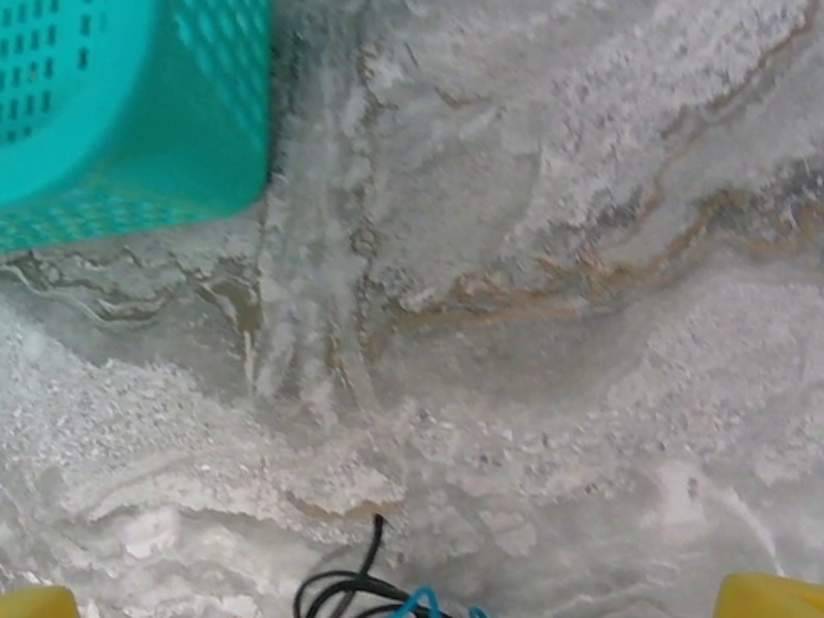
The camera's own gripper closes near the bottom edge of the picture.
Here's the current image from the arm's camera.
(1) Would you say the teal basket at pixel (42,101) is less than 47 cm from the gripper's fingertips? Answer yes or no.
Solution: Yes
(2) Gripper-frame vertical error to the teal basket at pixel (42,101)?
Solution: Up 5.5 cm
